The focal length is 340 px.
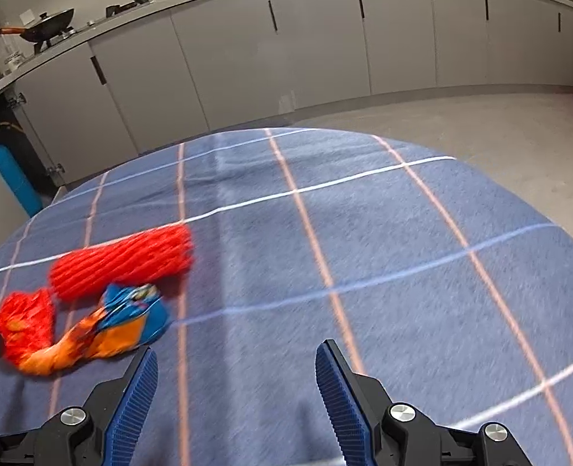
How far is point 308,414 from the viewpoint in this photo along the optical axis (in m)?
0.143

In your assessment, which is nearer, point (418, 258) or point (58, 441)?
point (58, 441)

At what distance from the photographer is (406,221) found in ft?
0.720

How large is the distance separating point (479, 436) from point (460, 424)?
0.234 ft

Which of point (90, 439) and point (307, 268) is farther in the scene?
point (307, 268)

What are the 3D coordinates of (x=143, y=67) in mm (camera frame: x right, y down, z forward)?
(-613, -770, 1326)

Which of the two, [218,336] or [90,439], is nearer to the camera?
[90,439]

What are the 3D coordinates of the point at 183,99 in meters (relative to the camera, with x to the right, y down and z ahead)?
(-0.466, -0.644, 1.482)

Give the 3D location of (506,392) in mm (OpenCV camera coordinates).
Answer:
(110, 71, 126)

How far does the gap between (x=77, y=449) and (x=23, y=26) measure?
93.42 inches

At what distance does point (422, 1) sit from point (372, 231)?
5.842ft

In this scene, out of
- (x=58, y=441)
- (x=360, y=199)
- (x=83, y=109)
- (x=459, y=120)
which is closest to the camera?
(x=58, y=441)

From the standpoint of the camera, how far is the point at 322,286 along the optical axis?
0.196 meters

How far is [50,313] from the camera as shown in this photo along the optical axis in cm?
19.9

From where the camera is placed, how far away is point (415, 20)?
4.666 feet

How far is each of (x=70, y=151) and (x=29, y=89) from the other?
16.18 inches

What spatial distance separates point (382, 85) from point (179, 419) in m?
1.828

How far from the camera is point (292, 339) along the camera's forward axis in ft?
0.572

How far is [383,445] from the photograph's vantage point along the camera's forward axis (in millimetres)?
68

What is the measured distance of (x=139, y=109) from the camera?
57.21 inches

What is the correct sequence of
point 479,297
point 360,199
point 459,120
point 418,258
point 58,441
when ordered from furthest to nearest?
point 459,120
point 360,199
point 418,258
point 479,297
point 58,441

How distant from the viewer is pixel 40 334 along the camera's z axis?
0.585 ft

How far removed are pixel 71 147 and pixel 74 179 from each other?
20.0cm
